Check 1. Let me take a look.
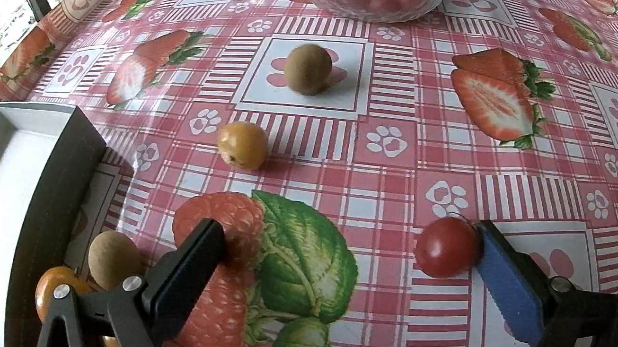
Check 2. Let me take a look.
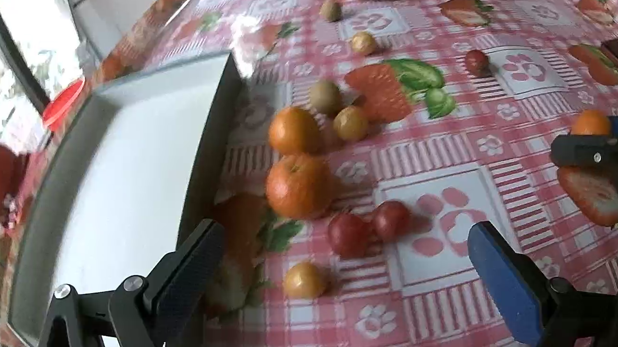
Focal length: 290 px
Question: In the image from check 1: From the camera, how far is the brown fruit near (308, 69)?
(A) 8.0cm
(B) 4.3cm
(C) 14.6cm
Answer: C

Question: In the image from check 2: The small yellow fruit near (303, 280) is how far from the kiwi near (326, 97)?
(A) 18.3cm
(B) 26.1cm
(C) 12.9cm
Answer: C

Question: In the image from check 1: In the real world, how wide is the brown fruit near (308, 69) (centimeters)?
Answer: 2.5cm.

